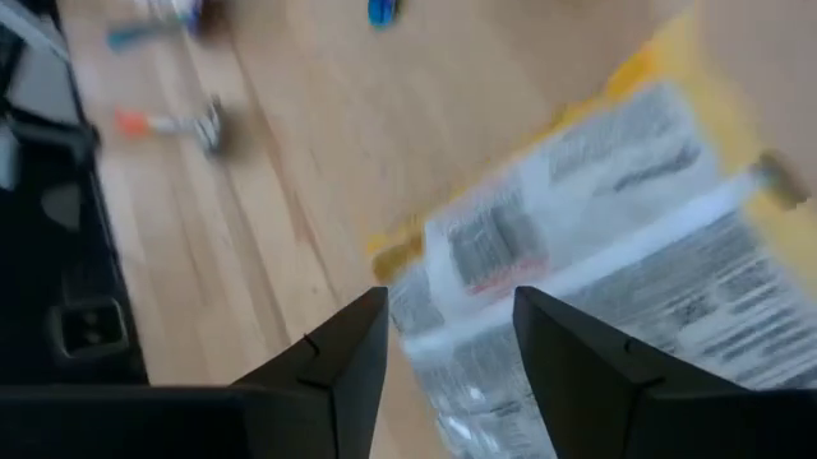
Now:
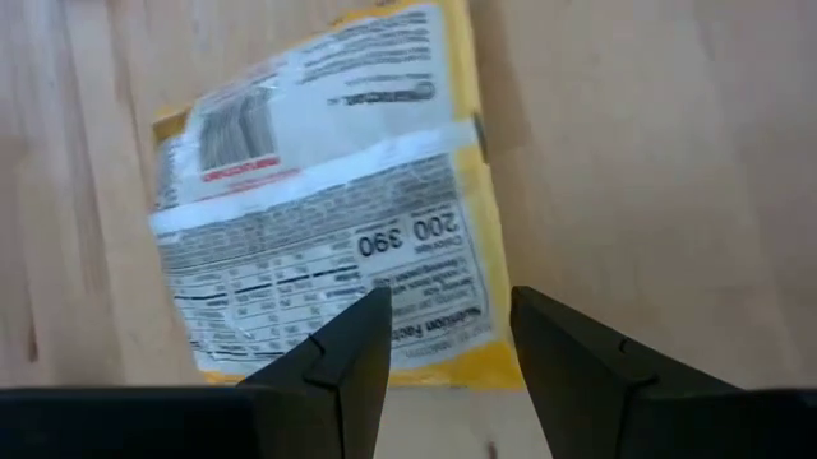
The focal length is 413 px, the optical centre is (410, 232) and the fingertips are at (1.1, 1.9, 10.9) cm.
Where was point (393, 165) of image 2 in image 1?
[683, 235]
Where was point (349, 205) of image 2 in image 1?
[646, 283]
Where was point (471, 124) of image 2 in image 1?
[748, 176]
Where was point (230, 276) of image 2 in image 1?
[516, 380]
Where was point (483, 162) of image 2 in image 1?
[784, 208]
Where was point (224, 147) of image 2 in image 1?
[486, 258]
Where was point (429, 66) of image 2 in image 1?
[683, 135]
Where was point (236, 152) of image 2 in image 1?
[500, 260]
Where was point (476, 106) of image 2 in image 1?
[757, 152]
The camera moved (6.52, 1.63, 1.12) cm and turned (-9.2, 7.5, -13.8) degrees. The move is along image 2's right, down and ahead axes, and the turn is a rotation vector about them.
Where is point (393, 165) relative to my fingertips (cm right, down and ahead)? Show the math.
Same point in image 1: (683, 235)
Lens distortion: small
Without the rotation = (683, 235) rotated by (9.2, -7.5, 13.8) degrees = (611, 226)
Shift in x = 611 - 393 = 218 px
Pixels from centre = 611 - 410 = 201 px
Depth = (focal length × move right - pixels from centre × move ahead) / shift = (413 × 6.52 - 201 × 1.12) / 218 = (2692.76 - 225.12) / 218 = 2467.64 / 218 = 11.3 cm
Right of the camera = (x - centre x) × depth / focal length = (393 - 410) × 11.3 / 413 = -0.5 cm
Down from the camera = (y - centre y) × depth / focal length = (165 - 232) × 11.3 / 413 = -1.8 cm
From the fingertips = (right, down, depth) - fingertips = (-0.5, -1.8, 11.3) - (1.1, 1.9, 10.9) = (-1.6, -3.7, 0.4) cm
Between the fingers? no
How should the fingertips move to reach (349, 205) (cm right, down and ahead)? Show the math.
Same point in image 1: (646, 283)
Lens distortion: small
Without the rotation = (646, 283) rotated by (9.2, -7.5, 13.8) degrees = (567, 260)
Shift in x = 567 - 349 = 218 px
Pixels from centre = 567 - 410 = 157 px
Depth = (focal length × move right - pixels from centre × move ahead) / shift = (413 × 6.52 - 157 × 1.12) / 218 = (2692.76 - 175.84) / 218 = 2516.92 / 218 = 11.5 cm
Right of the camera = (x - centre x) × depth / focal length = (349 - 410) × 11.5 / 413 = -1.7 cm
Down from the camera = (y - centre y) × depth / focal length = (205 - 232) × 11.5 / 413 = -0.8 cm
From the fingertips = (right, down, depth) - fingertips = (-1.7, -0.8, 11.5) - (1.1, 1.9, 10.9) = (-2.8, -2.7, 0.6) cm
Between the fingers? no
